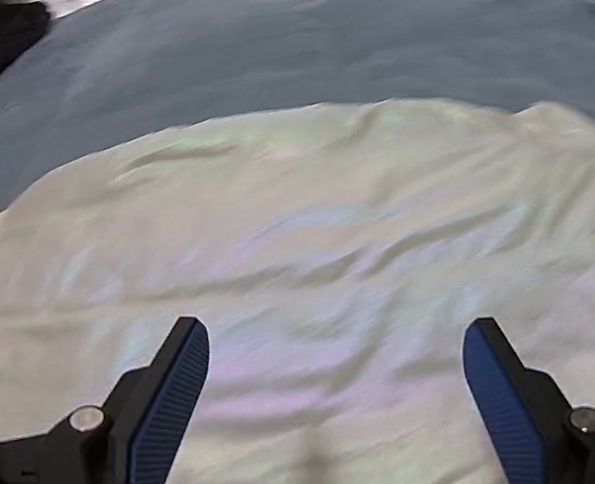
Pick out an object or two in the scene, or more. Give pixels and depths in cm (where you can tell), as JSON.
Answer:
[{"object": "blue bed cover", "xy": [411, 10], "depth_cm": 50.7}, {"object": "folded cream-white garment", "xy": [318, 310]}]

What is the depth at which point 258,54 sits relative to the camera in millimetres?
538

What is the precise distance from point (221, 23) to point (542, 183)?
21.79 inches

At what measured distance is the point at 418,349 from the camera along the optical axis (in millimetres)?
206

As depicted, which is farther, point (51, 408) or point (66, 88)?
point (66, 88)

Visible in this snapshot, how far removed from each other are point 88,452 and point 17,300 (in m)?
0.310

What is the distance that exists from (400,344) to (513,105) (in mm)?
245

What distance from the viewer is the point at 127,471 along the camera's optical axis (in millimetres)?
70

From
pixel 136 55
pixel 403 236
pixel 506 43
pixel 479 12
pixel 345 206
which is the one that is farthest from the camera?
pixel 136 55

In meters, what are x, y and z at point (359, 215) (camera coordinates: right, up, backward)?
(0.034, 0.014, -0.259)

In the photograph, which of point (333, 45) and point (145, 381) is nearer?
point (145, 381)

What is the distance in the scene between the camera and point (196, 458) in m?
0.211

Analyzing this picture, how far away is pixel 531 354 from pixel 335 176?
6.21 inches

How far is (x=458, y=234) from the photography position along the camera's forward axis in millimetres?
225

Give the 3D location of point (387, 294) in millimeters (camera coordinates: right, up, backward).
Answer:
(42, -25, -221)

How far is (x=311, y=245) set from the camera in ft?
0.843

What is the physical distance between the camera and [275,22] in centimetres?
58.3

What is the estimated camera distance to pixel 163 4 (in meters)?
0.834
